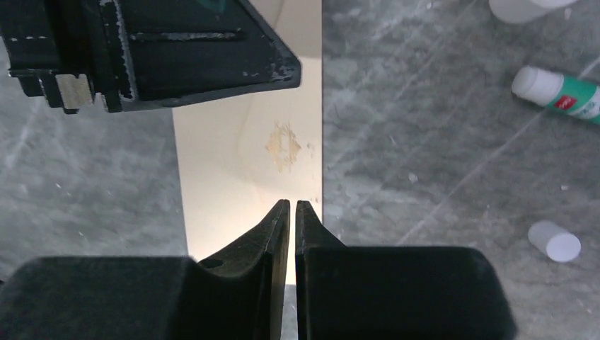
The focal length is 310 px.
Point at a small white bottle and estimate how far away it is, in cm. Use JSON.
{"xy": [517, 15], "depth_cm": 16.8}
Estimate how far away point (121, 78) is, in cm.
9.9
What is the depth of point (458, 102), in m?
0.199
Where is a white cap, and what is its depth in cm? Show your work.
Position in the image: (552, 240)
Edge pixels: (546, 254), (562, 228)
Span in the image = √((562 − 546)² + (254 − 228)²) = 31 px
Actual span ≈ 1.9 cm
Distance from the camera = focal length × actual span / span in the image = 310 × 1.9 / 31 = 19.0 cm
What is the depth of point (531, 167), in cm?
20.2
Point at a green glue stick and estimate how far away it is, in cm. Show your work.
Position in the image: (557, 91)
Edge pixels: (553, 110), (564, 75)
Span in the image = √((564 − 553)² + (110 − 75)²) = 37 px
Actual span ≈ 2.0 cm
Distance from the camera = focal length × actual span / span in the image = 310 × 2.0 / 37 = 16.8 cm
